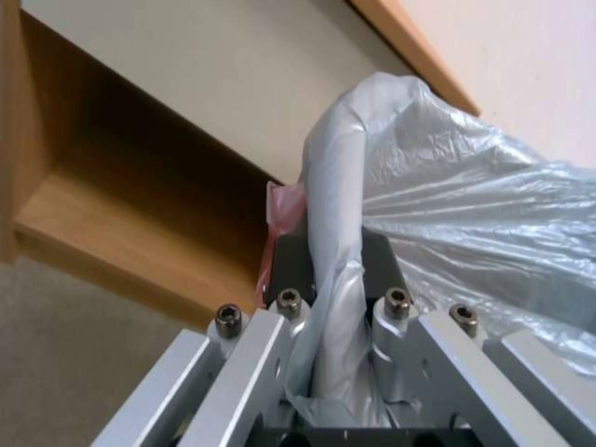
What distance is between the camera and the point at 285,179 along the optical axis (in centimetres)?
32.3

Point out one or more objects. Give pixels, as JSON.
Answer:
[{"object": "garbage bag", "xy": [466, 204]}]

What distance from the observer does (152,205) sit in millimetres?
483

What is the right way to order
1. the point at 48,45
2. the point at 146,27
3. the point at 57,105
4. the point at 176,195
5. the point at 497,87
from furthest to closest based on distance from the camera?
the point at 497,87 > the point at 176,195 > the point at 57,105 > the point at 48,45 > the point at 146,27

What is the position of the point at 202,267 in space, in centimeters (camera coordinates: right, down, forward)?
(-15.1, 5.2, 48.1)

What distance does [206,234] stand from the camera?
0.517 meters

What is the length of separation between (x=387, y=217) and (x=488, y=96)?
656mm

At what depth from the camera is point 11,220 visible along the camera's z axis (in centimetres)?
35.4

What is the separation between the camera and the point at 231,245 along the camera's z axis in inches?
21.29

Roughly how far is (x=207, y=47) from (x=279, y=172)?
112 millimetres

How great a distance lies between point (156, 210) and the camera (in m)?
0.481

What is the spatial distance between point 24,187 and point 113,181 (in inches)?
4.50

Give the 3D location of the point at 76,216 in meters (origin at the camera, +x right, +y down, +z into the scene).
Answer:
(-0.295, -0.008, 0.400)

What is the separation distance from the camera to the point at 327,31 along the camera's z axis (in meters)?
0.247

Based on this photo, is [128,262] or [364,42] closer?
[364,42]

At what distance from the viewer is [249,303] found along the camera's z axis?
49.9cm

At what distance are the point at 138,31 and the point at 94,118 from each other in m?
0.326
